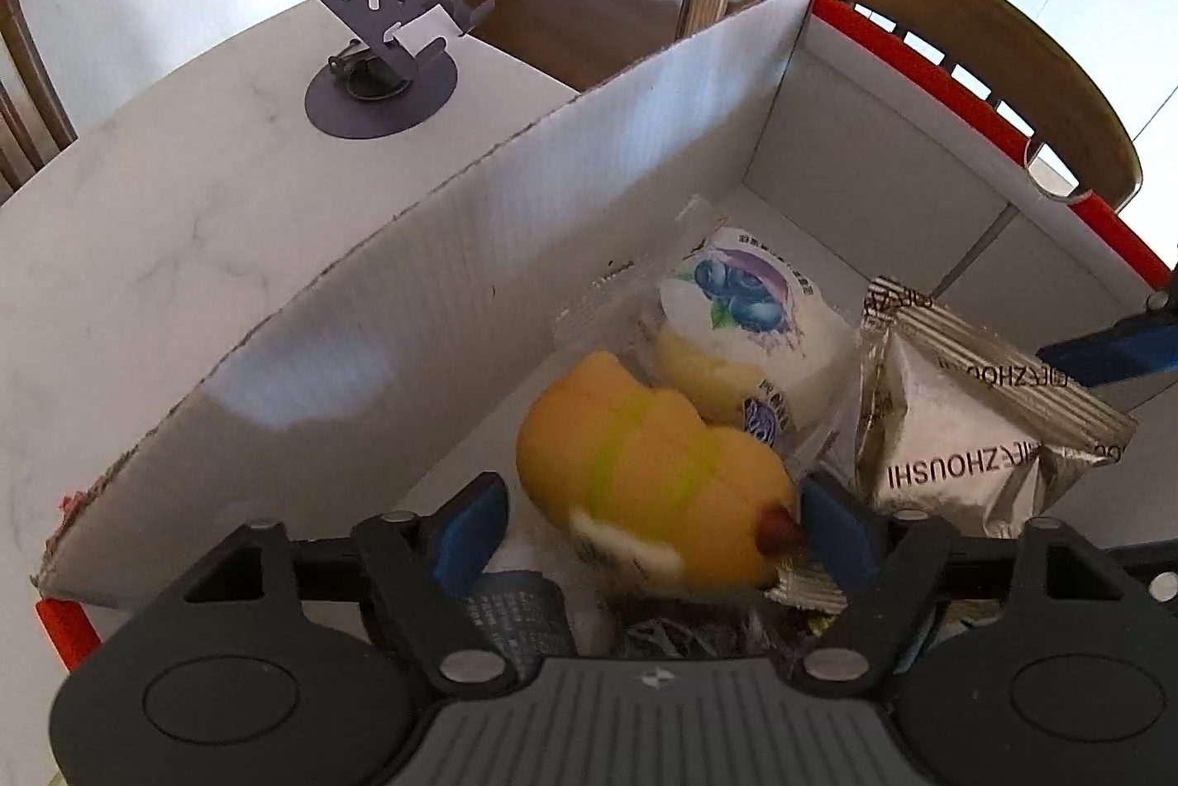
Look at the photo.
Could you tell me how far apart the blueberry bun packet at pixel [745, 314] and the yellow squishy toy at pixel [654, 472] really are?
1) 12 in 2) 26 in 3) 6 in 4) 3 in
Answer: 4)
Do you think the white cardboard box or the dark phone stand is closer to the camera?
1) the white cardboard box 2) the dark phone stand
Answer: 1)
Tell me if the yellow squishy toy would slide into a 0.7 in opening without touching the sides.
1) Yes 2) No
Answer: 2)
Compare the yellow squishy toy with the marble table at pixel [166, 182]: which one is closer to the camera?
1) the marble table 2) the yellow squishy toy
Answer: 2)
